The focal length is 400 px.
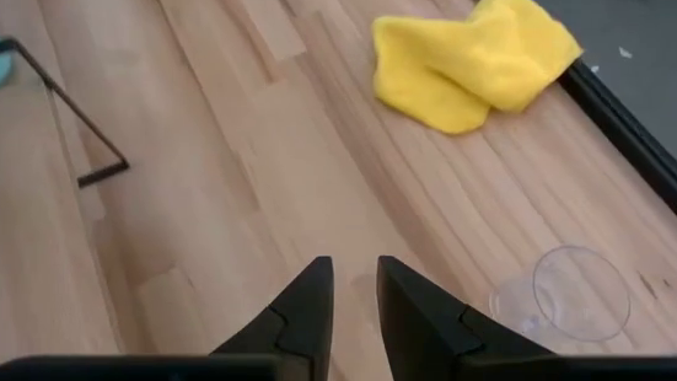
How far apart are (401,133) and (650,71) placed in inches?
68.73

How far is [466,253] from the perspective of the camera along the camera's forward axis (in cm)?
39.4

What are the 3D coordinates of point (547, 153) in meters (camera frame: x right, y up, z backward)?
(0.231, 0.041, -0.452)

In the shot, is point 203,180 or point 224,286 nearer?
point 224,286

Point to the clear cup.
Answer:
[575, 290]

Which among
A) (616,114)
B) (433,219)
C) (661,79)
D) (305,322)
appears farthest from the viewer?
(661,79)

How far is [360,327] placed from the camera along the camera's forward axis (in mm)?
357

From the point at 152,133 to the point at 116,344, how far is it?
10.94 inches

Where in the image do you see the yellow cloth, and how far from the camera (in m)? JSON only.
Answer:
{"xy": [473, 60], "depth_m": 0.435}

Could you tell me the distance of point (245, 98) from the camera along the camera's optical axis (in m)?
0.453

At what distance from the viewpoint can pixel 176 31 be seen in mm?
491

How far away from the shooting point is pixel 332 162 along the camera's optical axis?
1.396 feet

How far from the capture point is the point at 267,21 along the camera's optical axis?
19.92 inches

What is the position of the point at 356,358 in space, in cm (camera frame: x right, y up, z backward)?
(1.6, -14.8, -34.6)

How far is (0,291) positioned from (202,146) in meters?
0.240

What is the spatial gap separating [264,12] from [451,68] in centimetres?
24.6

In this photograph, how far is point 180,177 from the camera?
407 mm

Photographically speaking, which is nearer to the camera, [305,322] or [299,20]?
[305,322]

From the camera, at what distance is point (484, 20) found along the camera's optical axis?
17.61 inches
